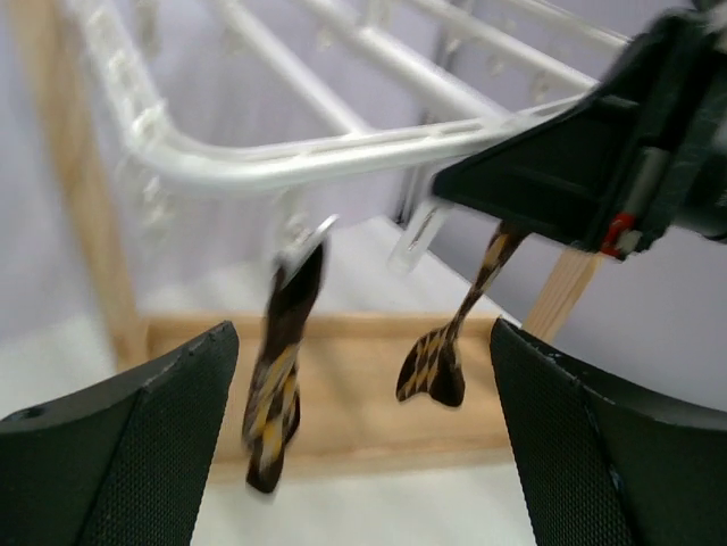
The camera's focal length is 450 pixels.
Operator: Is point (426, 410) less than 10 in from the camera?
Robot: Nope
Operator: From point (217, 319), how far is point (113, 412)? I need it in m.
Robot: About 0.616 m
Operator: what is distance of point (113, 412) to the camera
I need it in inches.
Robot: About 3.0 in
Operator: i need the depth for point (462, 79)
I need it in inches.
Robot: About 32.5 in
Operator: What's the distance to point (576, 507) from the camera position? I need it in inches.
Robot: About 3.5 in
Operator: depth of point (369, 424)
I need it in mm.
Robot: About 602 mm
